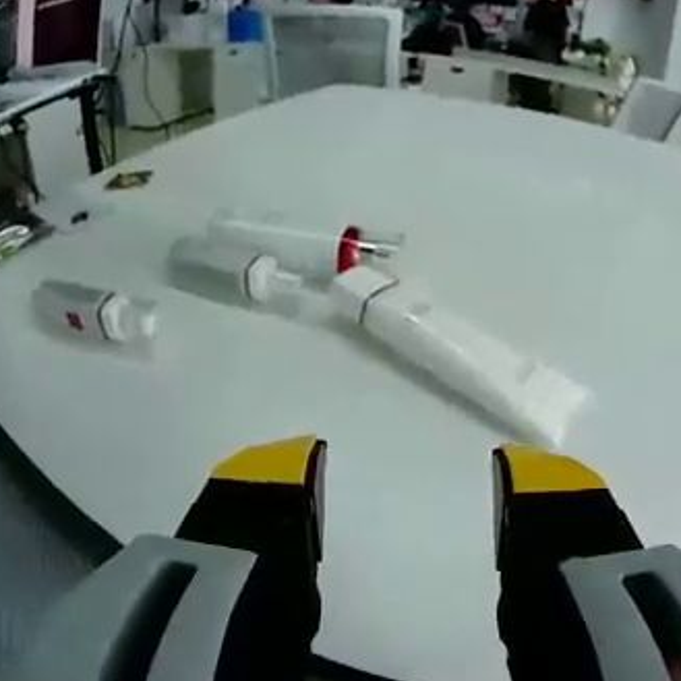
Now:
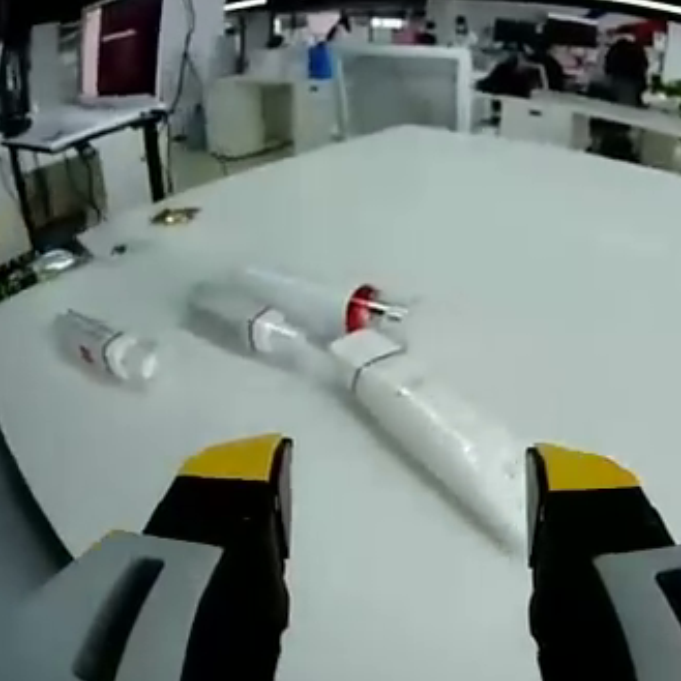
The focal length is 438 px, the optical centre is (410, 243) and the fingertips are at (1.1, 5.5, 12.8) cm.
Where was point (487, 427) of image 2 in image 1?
[494, 345]
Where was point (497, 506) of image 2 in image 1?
[519, 410]
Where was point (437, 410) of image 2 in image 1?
[448, 333]
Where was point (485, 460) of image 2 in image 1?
[500, 374]
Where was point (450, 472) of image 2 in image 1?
[469, 386]
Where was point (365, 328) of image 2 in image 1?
[357, 265]
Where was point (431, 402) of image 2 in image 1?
[440, 326]
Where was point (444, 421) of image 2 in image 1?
[457, 342]
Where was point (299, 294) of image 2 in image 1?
[287, 240]
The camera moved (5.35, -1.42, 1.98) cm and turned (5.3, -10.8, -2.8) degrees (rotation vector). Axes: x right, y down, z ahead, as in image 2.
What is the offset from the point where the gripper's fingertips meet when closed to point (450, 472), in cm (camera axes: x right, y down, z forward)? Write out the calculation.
In image 1: (469, 386)
Lens distortion: significant, but it mostly cancels in the depth
With the camera's turn undone = (469, 386) rotated by (-5.3, 10.8, 2.8) degrees = (551, 445)
Disparity in x = 551 − 450 = 101 px
Pixels from centre = 551 − 410 = 141 px
Depth = (focal length × move right − pixels from centre × move ahead) / disparity = (438 × 5.35 − 141 × 1.98) / 101 = (2343.3 − 279.18) / 101 = 2064.12 / 101 = 20.4 cm
Right of the camera ≈ 2.1 cm
Down from the camera ≈ 11.9 cm
From the fingertips = (right, down, depth) − fingertips = (2.1, 11.9, 20.4) − (1.1, 5.5, 12.8) = (1.0, 6.4, 7.6) cm
Is that point where the fingertips would close? no
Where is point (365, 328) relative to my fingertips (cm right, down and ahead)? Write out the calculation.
In image 1: (357, 265)
Lens distortion: small
With the camera's turn undone = (357, 265) rotated by (-5.3, 10.8, 2.8) degrees = (438, 305)
Disparity in x = 438 − 365 = 73 px
Pixels from centre = 438 − 410 = 28 px
Depth = (focal length × move right − pixels from centre × move ahead) / disparity = (438 × 5.35 − 28 × 1.98) / 73 = (2343.3 − 55.44) / 73 = 2287.86 / 73 = 31.3 cm
Right of the camera = (x − centre x) × depth / focal length = (365 − 410) × 31.3 / 438 = -3.2 cm
Down from the camera = (y − centre y) × depth / focal length = (328 − 243) × 31.3 / 438 = 6.1 cm
From the fingertips = (right, down, depth) − fingertips = (-3.2, 6.1, 31.3) − (1.1, 5.5, 12.8) = (-4.3, 0.6, 18.5) cm
Is that point where the fingertips would close? no
